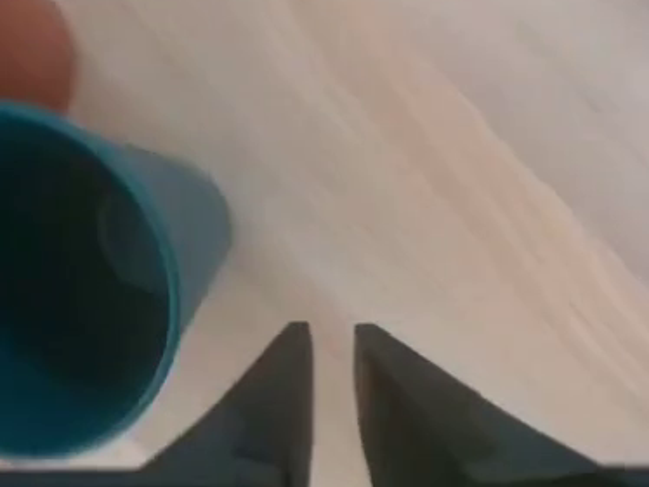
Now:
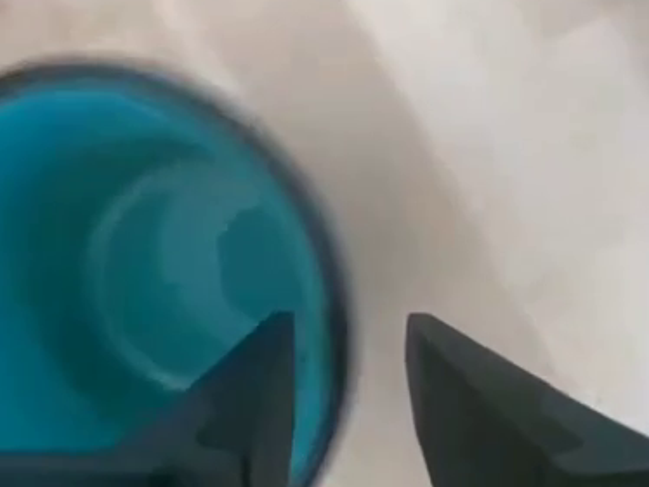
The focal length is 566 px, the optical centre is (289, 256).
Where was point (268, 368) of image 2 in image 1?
on the gripper
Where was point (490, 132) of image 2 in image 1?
out of view
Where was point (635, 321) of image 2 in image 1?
out of view
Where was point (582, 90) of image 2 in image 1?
out of view
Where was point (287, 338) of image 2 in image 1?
on the gripper
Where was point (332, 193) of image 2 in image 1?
out of view
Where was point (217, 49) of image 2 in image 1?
out of view
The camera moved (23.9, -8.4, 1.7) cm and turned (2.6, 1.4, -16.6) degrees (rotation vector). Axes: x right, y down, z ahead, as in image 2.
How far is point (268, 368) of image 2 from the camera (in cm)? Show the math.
Match in image 1: it moves with the camera, so can't triangulate
Depth ≈ 8.3 cm
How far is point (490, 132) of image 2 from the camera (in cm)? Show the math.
Match in image 1: out of view, so can't triangulate
Depth ≈ 19.0 cm
